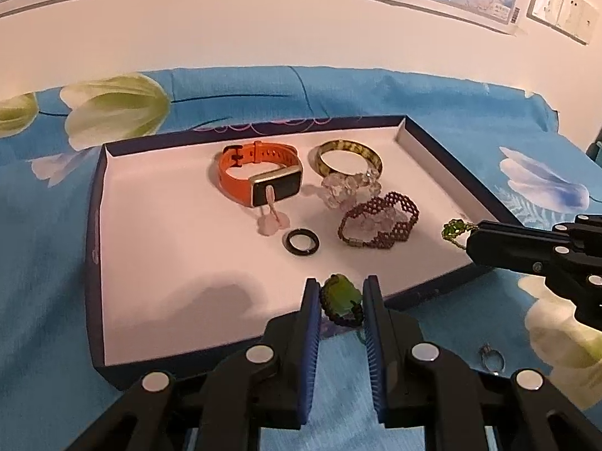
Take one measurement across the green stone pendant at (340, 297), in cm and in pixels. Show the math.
True size ≈ 2.0 cm
Endpoints: (338, 274), (344, 327)
Apparent size = √((344 − 338)² + (327 − 274)²) = 53 px
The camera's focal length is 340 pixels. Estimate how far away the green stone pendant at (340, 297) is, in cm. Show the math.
Depth = focal length × true size ÷ apparent size = 340 × 2.0 ÷ 53 = 12.8 cm
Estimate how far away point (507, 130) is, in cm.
47.8
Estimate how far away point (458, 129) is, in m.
0.418
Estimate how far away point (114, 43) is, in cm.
26.7
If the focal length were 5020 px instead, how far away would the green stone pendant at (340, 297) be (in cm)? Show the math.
Depth = focal length × true size ÷ apparent size = 5020 × 2.0 ÷ 53 = 189.4 cm
